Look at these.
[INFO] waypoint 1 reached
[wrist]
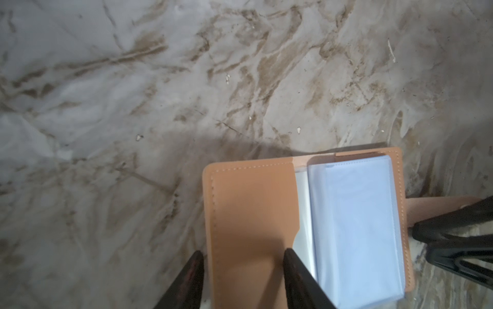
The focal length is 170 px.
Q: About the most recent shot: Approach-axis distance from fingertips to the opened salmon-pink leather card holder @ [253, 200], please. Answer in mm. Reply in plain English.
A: Moving straight along its axis, the tool tip reaches the level of the opened salmon-pink leather card holder @ [253, 200] after 18 millimeters.
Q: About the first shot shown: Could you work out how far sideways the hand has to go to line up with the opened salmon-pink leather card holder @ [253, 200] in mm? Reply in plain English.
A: Seen from the wrist camera, the opened salmon-pink leather card holder @ [253, 200] is offset from the fingertips by 6 millimeters right.
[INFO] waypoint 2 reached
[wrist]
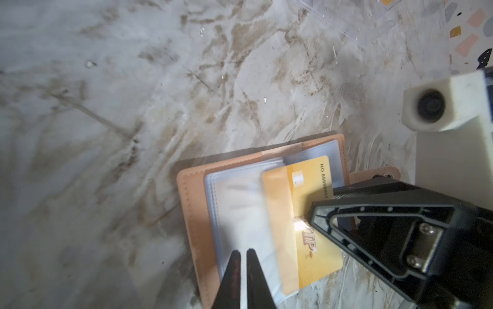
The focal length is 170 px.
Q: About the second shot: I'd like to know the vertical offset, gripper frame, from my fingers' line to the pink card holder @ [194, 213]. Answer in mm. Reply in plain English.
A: To bring the jaws onto the pink card holder @ [194, 213] vertically in the wrist view, the gripper should travel 18 millimeters up.
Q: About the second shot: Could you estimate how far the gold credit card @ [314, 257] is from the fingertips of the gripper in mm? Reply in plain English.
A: The gap from the gripper tips to the gold credit card @ [314, 257] is around 64 millimeters.
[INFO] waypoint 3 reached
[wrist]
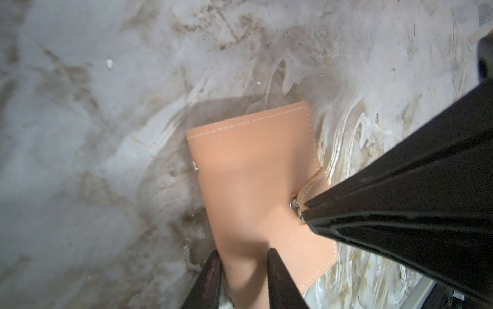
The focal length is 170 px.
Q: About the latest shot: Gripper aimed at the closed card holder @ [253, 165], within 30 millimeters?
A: no
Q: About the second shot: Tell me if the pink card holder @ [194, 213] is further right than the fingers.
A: no
